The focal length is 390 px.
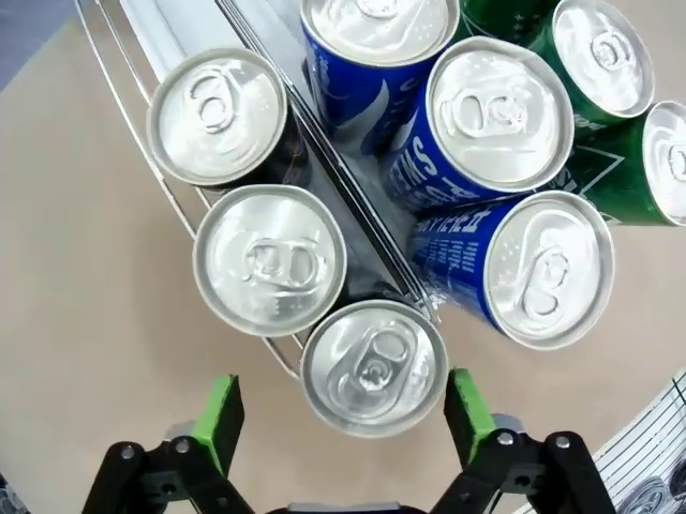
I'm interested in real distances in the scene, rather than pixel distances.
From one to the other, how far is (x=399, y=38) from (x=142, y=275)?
23.4 centimetres

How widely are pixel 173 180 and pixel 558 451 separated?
0.867ft

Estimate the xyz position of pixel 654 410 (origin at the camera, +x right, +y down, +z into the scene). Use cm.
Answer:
(30.4, 14.9, 27.0)

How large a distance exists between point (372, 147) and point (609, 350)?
25.6 centimetres

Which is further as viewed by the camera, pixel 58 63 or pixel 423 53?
pixel 58 63

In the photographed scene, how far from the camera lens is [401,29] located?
0.106m

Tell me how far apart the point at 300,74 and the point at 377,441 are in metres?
0.267

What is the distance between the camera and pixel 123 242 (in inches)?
9.85

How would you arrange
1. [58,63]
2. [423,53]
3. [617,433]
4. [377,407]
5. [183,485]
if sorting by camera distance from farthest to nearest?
[617,433]
[58,63]
[377,407]
[423,53]
[183,485]

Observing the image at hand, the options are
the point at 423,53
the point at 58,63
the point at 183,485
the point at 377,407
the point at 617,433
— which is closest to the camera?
the point at 183,485

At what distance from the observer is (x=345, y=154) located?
9.27 inches

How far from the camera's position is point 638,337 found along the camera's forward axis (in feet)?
0.872

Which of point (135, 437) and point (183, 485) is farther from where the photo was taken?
point (135, 437)

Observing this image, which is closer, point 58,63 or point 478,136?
point 478,136

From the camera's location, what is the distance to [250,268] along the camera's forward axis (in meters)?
0.129

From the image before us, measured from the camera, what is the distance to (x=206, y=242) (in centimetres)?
12.8

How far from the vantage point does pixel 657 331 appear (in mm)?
266

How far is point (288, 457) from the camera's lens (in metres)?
0.267

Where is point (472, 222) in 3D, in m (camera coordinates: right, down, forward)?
(0.045, -0.013, 0.133)

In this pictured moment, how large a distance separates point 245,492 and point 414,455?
140mm

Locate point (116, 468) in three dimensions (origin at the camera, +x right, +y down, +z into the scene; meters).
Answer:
(-0.061, 0.056, 0.079)

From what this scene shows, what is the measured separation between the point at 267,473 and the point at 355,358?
0.666 ft

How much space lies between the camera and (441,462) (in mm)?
270
